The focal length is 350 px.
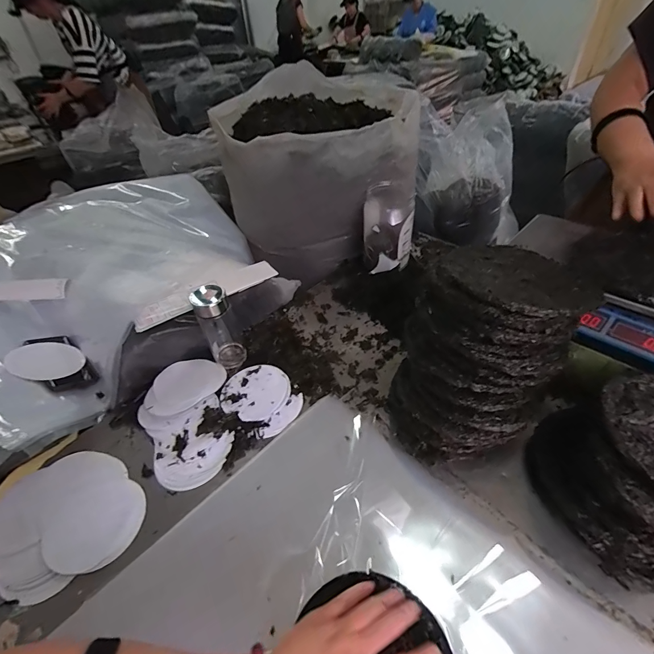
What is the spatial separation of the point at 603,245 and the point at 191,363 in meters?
0.814

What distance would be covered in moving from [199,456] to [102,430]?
20.6 cm

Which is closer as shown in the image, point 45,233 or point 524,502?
point 524,502

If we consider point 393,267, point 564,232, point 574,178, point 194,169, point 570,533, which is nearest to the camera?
point 570,533

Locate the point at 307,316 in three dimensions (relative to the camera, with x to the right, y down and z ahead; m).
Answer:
(-0.046, -0.026, 0.841)

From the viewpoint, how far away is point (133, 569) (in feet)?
1.522

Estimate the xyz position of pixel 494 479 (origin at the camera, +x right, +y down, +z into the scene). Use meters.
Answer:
(0.260, 0.236, 0.535)

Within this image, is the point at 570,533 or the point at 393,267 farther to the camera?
the point at 393,267

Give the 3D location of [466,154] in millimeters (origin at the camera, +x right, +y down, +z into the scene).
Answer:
(423, -523, 1046)

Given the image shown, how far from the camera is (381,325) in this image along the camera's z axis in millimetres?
795

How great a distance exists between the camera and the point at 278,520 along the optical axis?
0.500 m

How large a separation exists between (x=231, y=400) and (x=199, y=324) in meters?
0.186

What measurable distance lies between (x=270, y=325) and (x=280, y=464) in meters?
0.355

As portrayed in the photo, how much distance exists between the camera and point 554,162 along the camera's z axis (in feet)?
5.966

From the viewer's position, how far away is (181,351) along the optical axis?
28.40 inches

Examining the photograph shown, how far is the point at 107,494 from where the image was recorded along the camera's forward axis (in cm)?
54.5

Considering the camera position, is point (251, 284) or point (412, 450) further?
point (251, 284)

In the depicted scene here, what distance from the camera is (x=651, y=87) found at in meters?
0.672

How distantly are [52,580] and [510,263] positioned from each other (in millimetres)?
781

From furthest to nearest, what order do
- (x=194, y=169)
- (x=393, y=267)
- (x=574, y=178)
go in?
1. (x=574, y=178)
2. (x=194, y=169)
3. (x=393, y=267)

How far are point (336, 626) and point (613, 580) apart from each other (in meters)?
0.362

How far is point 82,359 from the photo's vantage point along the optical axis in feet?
2.315

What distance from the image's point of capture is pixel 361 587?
0.370m
